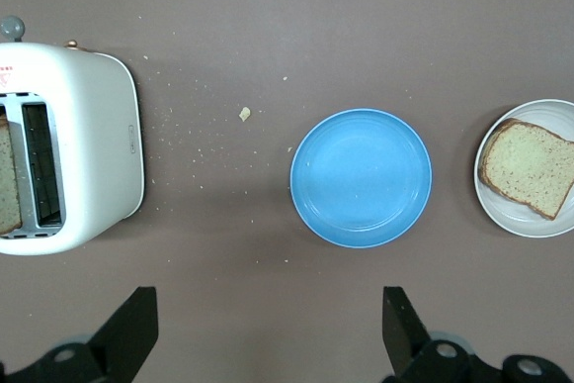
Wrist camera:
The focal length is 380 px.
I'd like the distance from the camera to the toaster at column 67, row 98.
15.0 inches
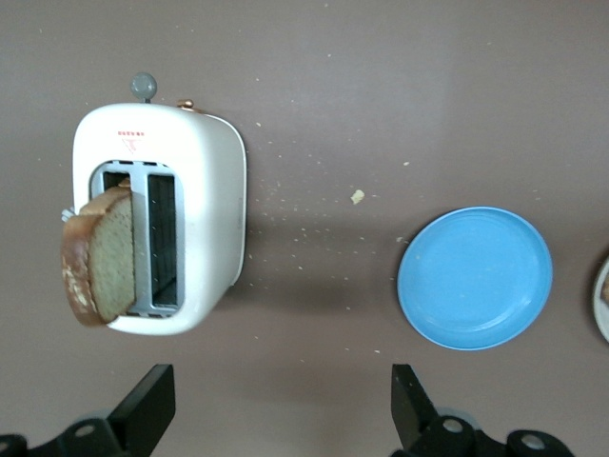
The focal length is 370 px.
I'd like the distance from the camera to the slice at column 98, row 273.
11.3 inches
